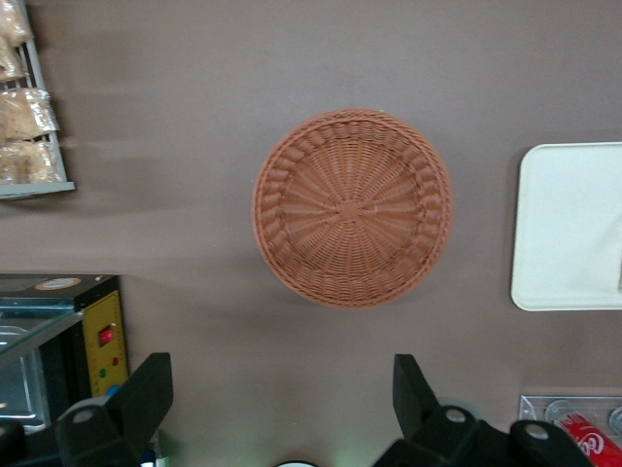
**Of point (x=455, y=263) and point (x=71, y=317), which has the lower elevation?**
point (x=455, y=263)

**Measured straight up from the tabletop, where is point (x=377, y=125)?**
roughly 50mm

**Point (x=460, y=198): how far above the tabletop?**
roughly 0mm

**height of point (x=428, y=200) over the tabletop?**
roughly 30mm

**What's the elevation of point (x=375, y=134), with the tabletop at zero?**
roughly 31mm

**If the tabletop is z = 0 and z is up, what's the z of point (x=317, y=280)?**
roughly 27mm

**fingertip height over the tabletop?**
roughly 454mm

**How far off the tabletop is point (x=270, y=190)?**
roughly 36mm

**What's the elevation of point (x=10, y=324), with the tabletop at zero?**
roughly 141mm

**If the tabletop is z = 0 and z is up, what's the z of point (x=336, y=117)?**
roughly 58mm

